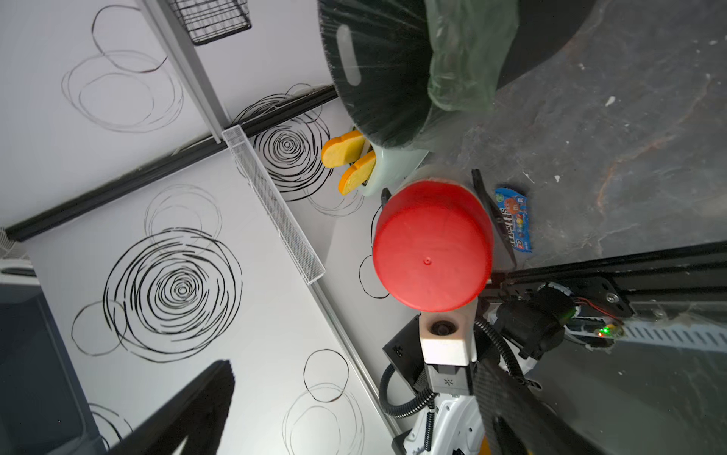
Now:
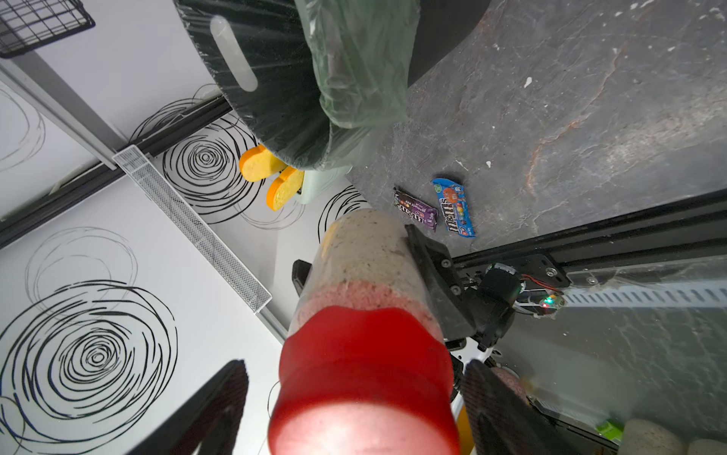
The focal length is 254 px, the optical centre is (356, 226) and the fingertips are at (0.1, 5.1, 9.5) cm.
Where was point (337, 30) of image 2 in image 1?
[455, 36]
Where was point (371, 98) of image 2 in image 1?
[469, 90]
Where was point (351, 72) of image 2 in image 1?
[458, 68]
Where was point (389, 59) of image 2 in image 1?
[487, 62]
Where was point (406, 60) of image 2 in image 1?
[498, 66]
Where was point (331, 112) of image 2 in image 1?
[436, 97]
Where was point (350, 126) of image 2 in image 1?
[449, 109]
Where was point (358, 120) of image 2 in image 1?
[456, 105]
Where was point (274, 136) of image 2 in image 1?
[367, 123]
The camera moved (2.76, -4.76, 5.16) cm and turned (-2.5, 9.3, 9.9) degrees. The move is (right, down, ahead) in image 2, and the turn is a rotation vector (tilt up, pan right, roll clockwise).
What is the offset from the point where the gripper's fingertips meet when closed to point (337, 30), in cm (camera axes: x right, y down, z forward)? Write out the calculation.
Match in image 1: (455, 36)
Lens distortion: small, but non-square pixels can throw off triangulation
Depth ~ 12.7 cm
Right of the camera ~ -0.9 cm
Down from the camera ~ -9.1 cm
From the fingertips = (right, down, depth) - fingertips = (-0.9, -9.1, 12.7) - (0.1, 5.1, 9.5) = (-1.0, -14.2, 3.2) cm
Between the fingers? no
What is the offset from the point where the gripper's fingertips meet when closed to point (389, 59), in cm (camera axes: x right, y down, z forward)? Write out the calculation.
Match in image 1: (487, 62)
Lens distortion: small, but non-square pixels can throw off triangulation
Depth ~ 15.4 cm
Right of the camera ~ 2.0 cm
Down from the camera ~ -9.5 cm
From the fingertips = (right, down, depth) - fingertips = (2.0, -9.5, 15.4) - (0.1, 5.1, 9.5) = (1.9, -14.6, 5.9) cm
Between the fingers? no
